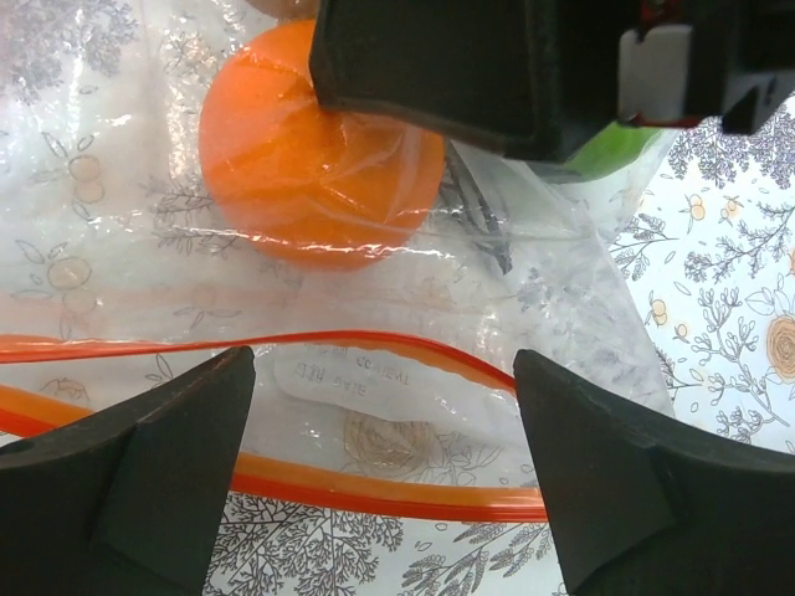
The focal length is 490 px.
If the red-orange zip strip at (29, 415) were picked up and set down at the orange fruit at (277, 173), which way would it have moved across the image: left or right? Right
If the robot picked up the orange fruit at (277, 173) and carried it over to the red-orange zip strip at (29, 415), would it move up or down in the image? Down
